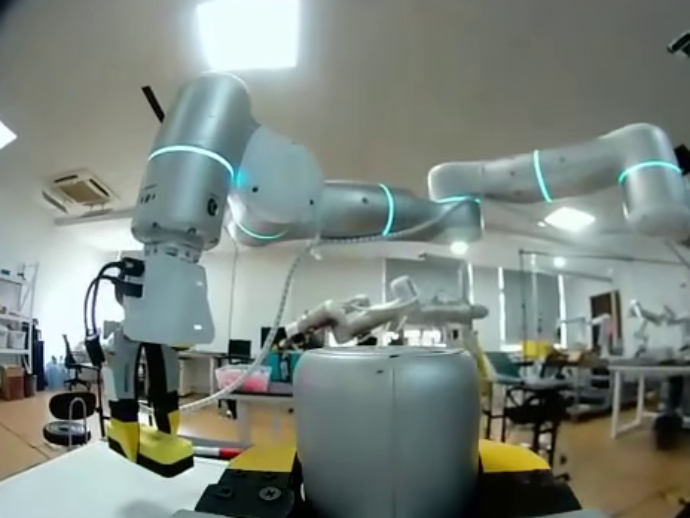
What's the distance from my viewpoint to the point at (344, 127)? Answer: 2440 millimeters, roughly.
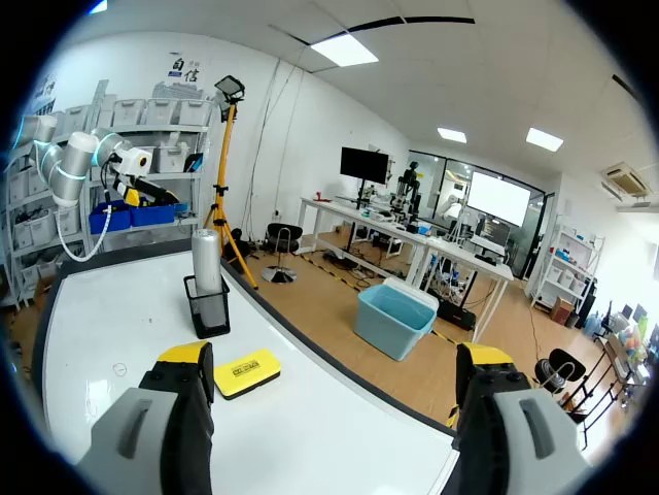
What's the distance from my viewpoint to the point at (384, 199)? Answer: 3660 millimeters, roughly.
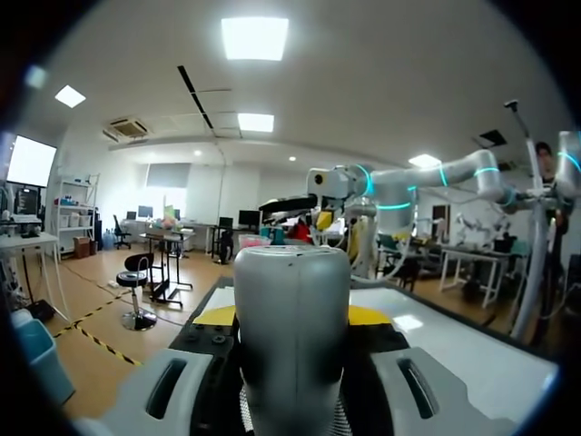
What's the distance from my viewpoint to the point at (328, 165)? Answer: 4704 millimeters, roughly.
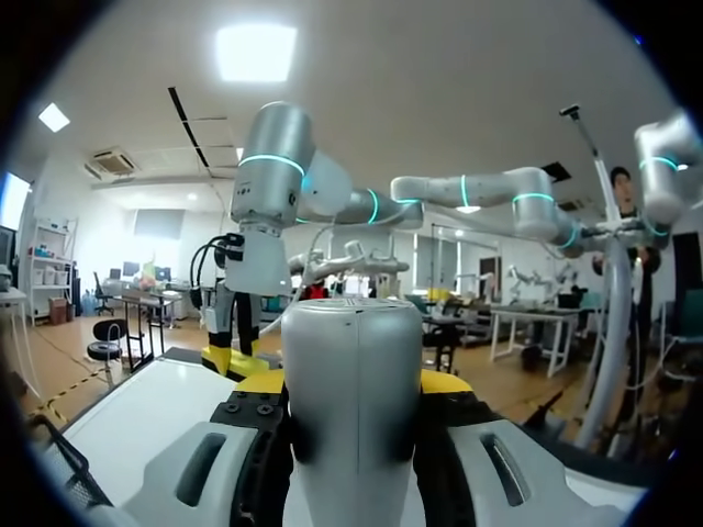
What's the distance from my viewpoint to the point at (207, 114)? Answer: 1639 millimeters, roughly.
